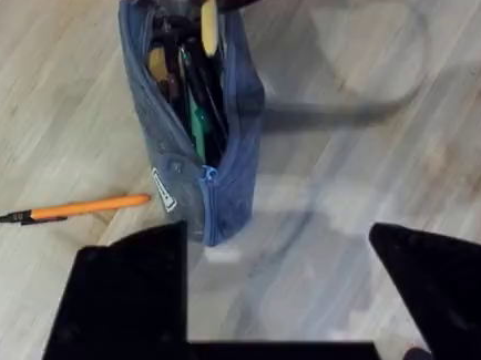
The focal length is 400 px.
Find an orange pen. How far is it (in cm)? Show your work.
Position in the image: (50, 214)
Opposite edges: (0, 222), (149, 199)
Size in pixels = √((149 − 0)² + (222 − 199)²) = 151 px
Actual size ≈ 14.5 cm
Distance = focal length × actual size ÷ size in pixels = 400 × 14.5 ÷ 151 = 38.4 cm
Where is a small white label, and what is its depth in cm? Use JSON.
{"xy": [167, 201], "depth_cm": 33.6}
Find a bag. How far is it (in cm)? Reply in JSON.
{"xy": [205, 192], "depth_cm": 29.9}
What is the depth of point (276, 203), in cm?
37.8
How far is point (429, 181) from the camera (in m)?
0.371
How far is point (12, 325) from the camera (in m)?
0.381
